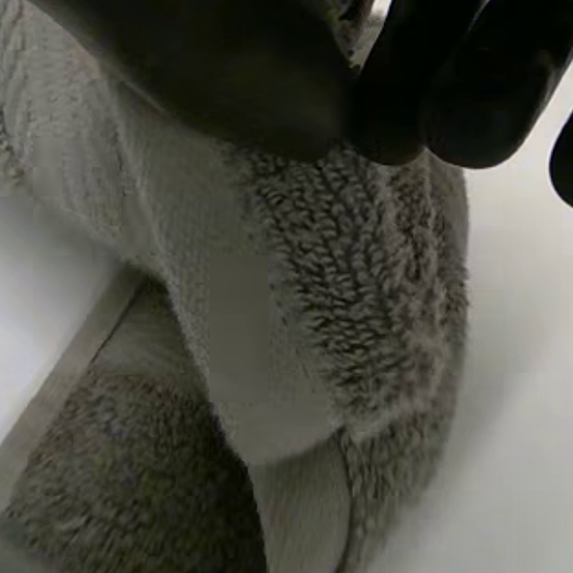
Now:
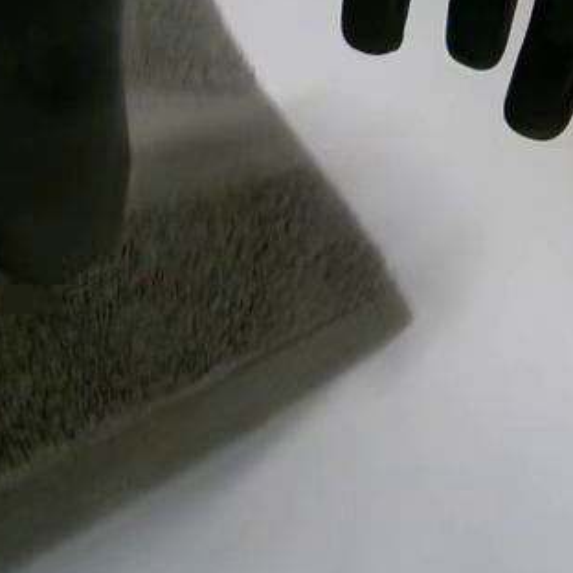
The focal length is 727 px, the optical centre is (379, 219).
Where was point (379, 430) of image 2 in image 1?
[554, 302]
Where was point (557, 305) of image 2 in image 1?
out of view
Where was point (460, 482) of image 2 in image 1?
out of view
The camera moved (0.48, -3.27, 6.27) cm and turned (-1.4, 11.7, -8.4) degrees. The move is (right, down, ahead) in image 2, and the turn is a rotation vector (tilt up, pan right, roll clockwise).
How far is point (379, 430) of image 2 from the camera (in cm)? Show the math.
In image 1: (554, 302)
Lens distortion: small
Without the rotation = (554, 302) rotated by (1.4, -11.7, 8.4) degrees = (390, 295)
Parallax in y = 295 − 430 = -135 px
Pixels from centre = 295 − 219 = 76 px
Depth = (focal length × move down − pixels from centre × move ahead) ÷ parallax = (727 × (-3.27) − 76 × 6.27) ÷ (-135) = (-2377.29 − 476.52) ÷ (-135) = -2853.81 ÷ (-135) = 21.1 cm
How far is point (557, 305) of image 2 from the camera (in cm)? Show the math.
In image 1: out of view, so can't triangulate
Depth by eye ≈ 31.6 cm
